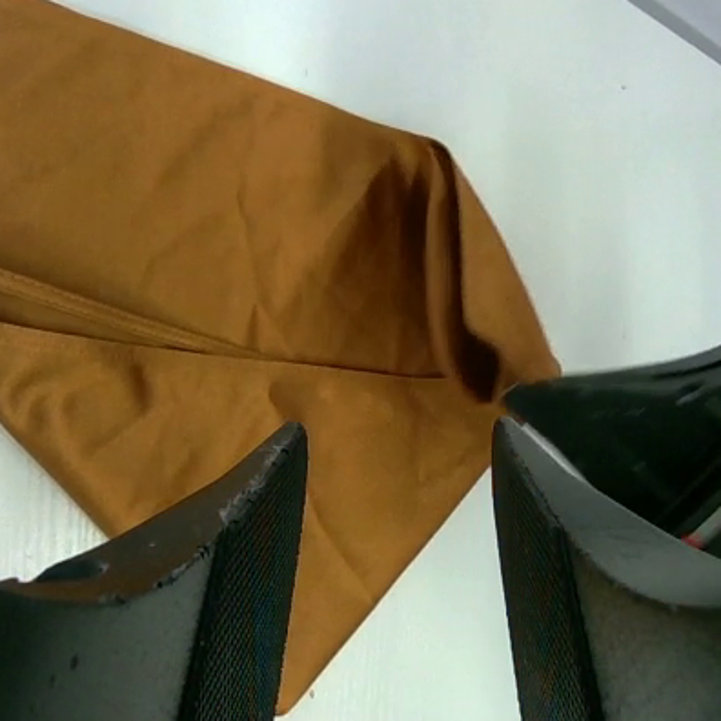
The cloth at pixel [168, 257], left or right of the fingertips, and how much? left 104 millimetres
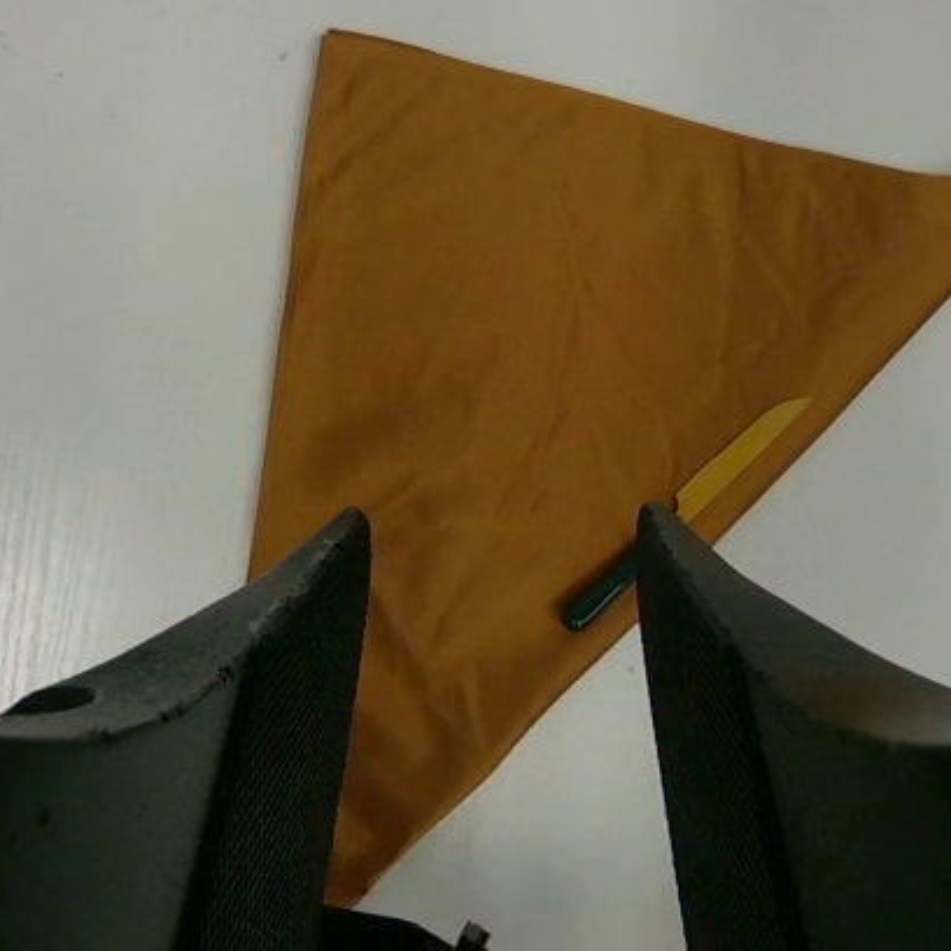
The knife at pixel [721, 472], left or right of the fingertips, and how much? right 122 millimetres
